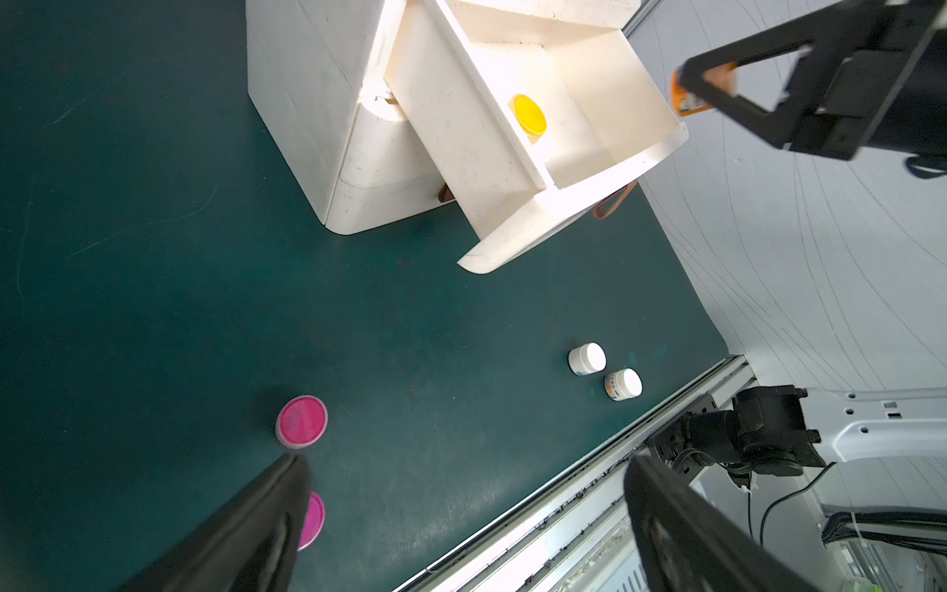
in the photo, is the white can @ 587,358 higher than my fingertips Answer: yes
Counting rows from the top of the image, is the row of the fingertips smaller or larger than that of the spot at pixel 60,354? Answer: larger
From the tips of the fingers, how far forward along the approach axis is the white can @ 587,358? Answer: 26.5cm
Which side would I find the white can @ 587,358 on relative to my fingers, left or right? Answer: right
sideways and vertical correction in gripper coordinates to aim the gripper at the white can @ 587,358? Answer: right: 14.6cm, down: 17.0cm
